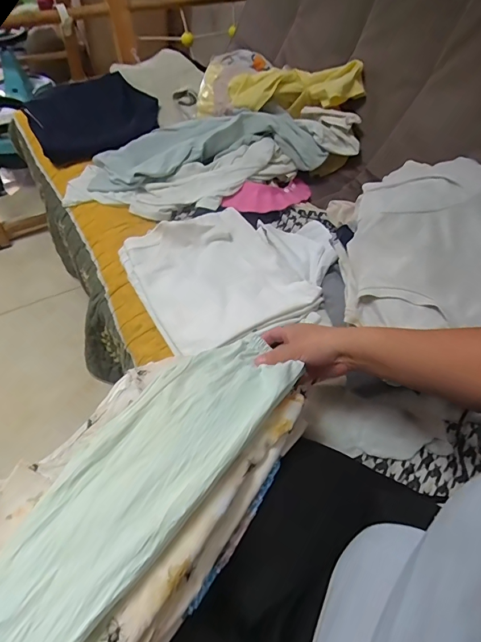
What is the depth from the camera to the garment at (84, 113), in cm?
98.6
